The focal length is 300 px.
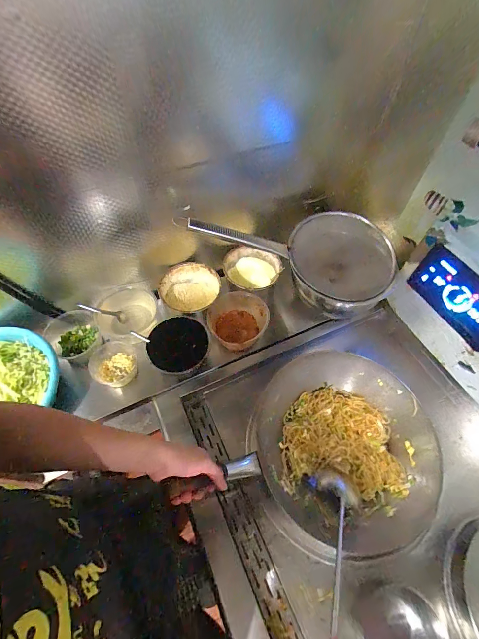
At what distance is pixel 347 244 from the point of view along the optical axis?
0.90 m

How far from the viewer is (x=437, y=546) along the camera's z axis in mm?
694

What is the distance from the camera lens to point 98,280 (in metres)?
0.89

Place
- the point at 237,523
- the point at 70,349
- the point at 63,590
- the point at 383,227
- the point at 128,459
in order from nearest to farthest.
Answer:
the point at 63,590, the point at 128,459, the point at 237,523, the point at 70,349, the point at 383,227

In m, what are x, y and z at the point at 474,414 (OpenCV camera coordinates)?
(0.659, 0.266, 0.845)

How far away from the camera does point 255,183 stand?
965mm

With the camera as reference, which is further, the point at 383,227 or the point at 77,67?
the point at 383,227

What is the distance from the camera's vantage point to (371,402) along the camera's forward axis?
0.77 metres

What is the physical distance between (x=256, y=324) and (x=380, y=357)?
0.46m

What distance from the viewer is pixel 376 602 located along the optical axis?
2.090 ft

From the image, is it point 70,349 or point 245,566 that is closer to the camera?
point 245,566

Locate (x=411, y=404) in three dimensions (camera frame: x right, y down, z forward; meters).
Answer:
(0.416, 0.206, 0.730)

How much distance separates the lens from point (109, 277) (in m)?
0.88

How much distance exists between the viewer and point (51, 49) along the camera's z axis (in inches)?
18.18

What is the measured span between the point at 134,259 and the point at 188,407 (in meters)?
0.43

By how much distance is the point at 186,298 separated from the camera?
93.6cm

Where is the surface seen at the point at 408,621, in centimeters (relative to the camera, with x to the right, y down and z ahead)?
(33.3, 59.3, 59.1)

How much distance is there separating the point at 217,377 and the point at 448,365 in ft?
2.11

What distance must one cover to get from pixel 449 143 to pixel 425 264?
0.906ft

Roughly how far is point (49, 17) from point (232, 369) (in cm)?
74.7

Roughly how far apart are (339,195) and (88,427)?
1002 millimetres

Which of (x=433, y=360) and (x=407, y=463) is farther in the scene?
(x=433, y=360)

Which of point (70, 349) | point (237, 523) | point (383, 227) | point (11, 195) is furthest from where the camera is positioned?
point (383, 227)
